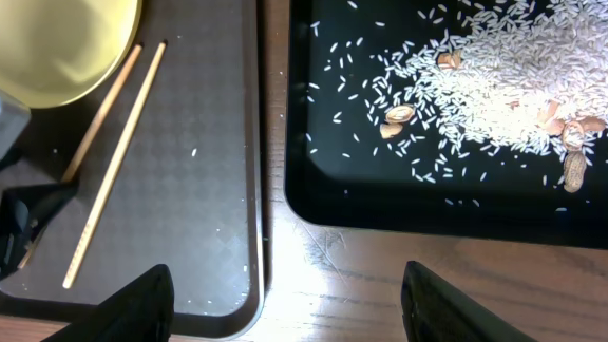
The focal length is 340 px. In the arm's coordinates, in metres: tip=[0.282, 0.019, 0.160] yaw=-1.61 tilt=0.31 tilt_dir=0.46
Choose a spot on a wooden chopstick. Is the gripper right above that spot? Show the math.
Wooden chopstick: pixel (130, 127)
Going straight down, the gripper lands at: (315, 178)
Offset right in the picture ≈ -0.152 m
Offset up in the picture ≈ 0.037 m
Picture right, in the arm's axes = (cos(yaw), sin(yaw)) = (cos(-1.61), sin(-1.61)) = (-0.039, -0.999)
Picture up, in the arm's axes = (-sin(yaw), cos(yaw)) = (0.999, -0.039)
Move = offset right × picture right + offset up × picture up = -0.152 × (-0.039, -0.999) + 0.037 × (0.999, -0.039) = (0.043, 0.150) m
New position = tip + move = (0.282, 0.019) + (0.043, 0.150) = (0.325, 0.169) m
Distance to move = √(0.043² + 0.150²) = 0.156 m
Lined up (within 0.02 m)? 0.156 ≥ 0.02, so no
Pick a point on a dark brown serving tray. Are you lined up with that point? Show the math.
Dark brown serving tray: pixel (182, 214)
Going straight down, the gripper lands at: (315, 178)
Offset right in the picture ≈ -0.111 m
Offset up in the picture ≈ -0.035 m
Picture right, in the arm's axes = (cos(yaw), sin(yaw)) = (cos(-1.61), sin(-1.61)) = (-0.039, -0.999)
Picture up, in the arm's axes = (-sin(yaw), cos(yaw)) = (0.999, -0.039)
Move = offset right × picture right + offset up × picture up = -0.111 × (-0.039, -0.999) + (-0.035) × (0.999, -0.039) = (-0.031, 0.112) m
New position = tip + move = (0.282, 0.019) + (-0.031, 0.112) = (0.251, 0.131) m
Distance to move = √((-0.031)² + 0.112²) = 0.116 m
Lined up (within 0.02 m)? 0.116 ≥ 0.02, so no
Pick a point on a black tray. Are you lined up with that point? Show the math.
Black tray: pixel (358, 191)
Going straight down, the gripper lands at: (315, 178)
Offset right in the picture ≈ 0.032 m
Offset up in the picture ≈ -0.009 m
Picture right, in the arm's axes = (cos(yaw), sin(yaw)) = (cos(-1.61), sin(-1.61)) = (-0.039, -0.999)
Picture up, in the arm's axes = (-sin(yaw), cos(yaw)) = (0.999, -0.039)
Move = offset right × picture right + offset up × picture up = 0.032 × (-0.039, -0.999) + (-0.009) × (0.999, -0.039) = (-0.010, -0.032) m
New position = tip + move = (0.282, 0.019) + (-0.010, -0.032) = (0.272, -0.013) m
Distance to move = √((-0.010)² + (-0.032)²) = 0.034 m
Lined up (within 0.02 m)? 0.034 ≥ 0.02, so no
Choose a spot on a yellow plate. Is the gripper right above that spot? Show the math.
Yellow plate: pixel (41, 32)
Going straight down, the gripper lands at: (315, 178)
Offset right in the picture ≈ -0.224 m
Offset up in the picture ≈ 0.113 m
Picture right, in the arm's axes = (cos(yaw), sin(yaw)) = (cos(-1.61), sin(-1.61)) = (-0.039, -0.999)
Picture up, in the arm's axes = (-sin(yaw), cos(yaw)) = (0.999, -0.039)
Move = offset right × picture right + offset up × picture up = -0.224 × (-0.039, -0.999) + 0.113 × (0.999, -0.039) = (0.122, 0.219) m
New position = tip + move = (0.282, 0.019) + (0.122, 0.219) = (0.404, 0.238) m
Distance to move = √(0.122² + 0.219²) = 0.251 m
Lined up (within 0.02 m)? 0.251 ≥ 0.02, so no
